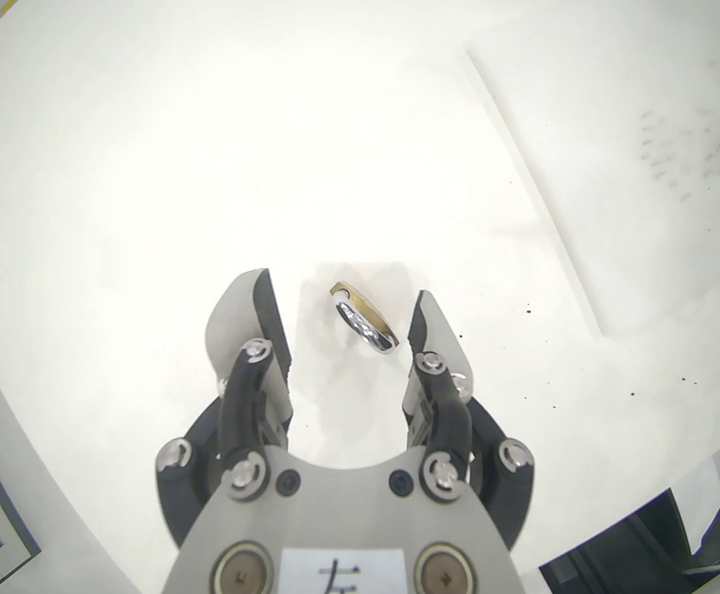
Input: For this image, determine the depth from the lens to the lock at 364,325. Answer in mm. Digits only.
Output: 142
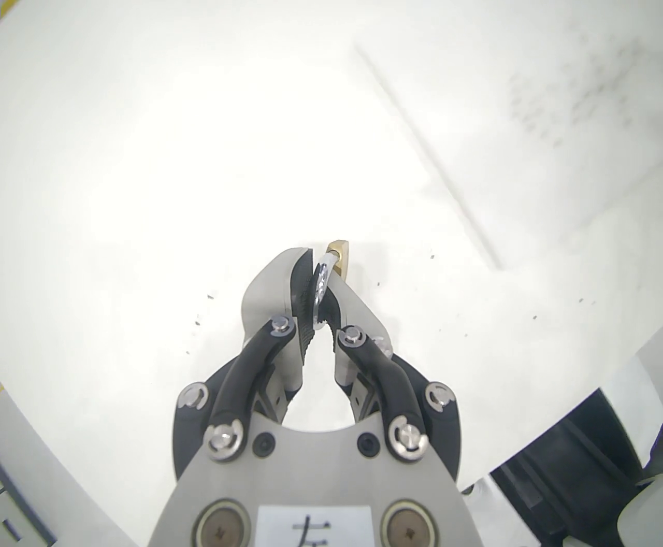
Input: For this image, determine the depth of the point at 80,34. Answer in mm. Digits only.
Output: 178
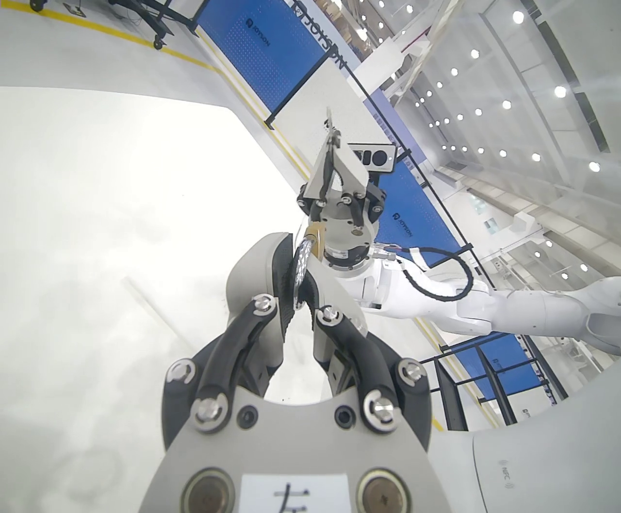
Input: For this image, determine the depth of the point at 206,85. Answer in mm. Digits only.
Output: 2189
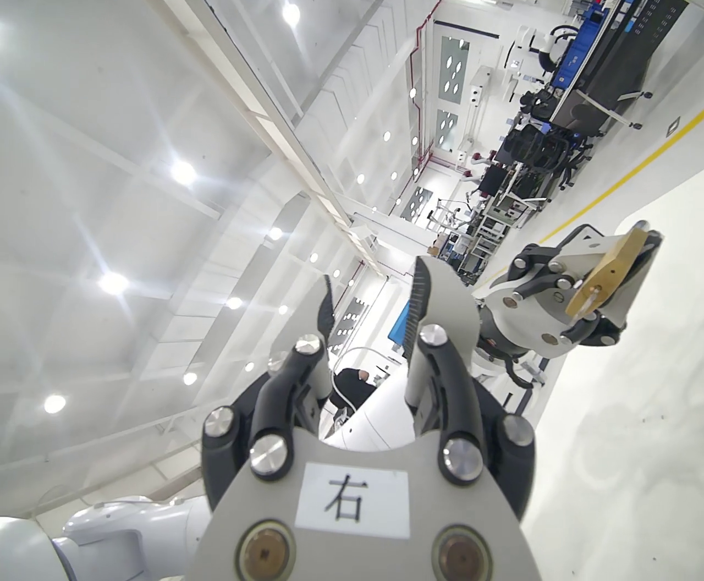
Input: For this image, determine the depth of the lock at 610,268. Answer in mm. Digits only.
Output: 126
